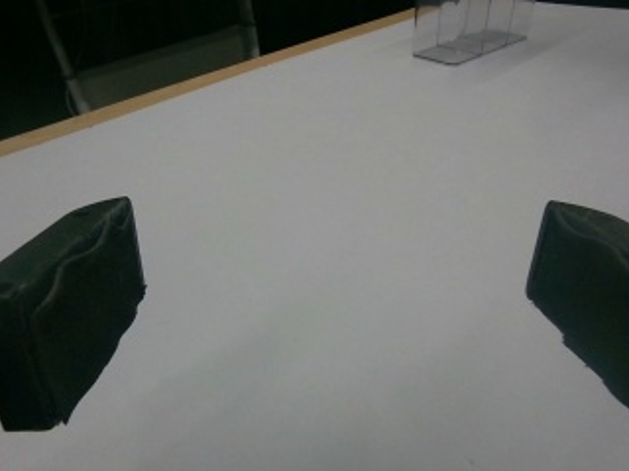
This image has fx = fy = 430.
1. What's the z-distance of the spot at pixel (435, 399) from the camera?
0.156 metres
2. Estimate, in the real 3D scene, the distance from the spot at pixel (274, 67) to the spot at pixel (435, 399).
0.416 metres
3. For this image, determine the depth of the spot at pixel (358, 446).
0.145 metres
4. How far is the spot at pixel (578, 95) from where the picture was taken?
0.358 metres
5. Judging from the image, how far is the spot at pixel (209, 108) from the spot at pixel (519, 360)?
0.334 metres
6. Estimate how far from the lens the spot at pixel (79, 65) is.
1.517 metres
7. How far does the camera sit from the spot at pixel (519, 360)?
0.167 metres
